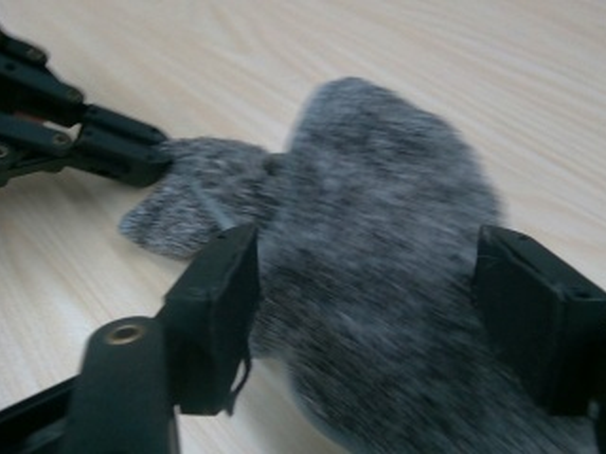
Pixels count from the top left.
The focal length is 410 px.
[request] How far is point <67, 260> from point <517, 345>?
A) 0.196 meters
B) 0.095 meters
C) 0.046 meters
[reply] A)
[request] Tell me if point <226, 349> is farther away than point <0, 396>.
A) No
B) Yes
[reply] A)
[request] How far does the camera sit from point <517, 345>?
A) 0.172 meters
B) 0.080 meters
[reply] B)
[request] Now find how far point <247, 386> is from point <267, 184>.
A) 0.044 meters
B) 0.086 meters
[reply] B)
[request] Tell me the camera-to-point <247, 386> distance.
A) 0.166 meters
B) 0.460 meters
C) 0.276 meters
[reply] A)
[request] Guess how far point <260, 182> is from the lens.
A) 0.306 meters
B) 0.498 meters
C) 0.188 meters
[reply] C)
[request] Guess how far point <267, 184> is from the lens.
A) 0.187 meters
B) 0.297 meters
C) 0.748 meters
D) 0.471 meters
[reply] A)
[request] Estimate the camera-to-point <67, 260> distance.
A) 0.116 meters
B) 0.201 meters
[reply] B)
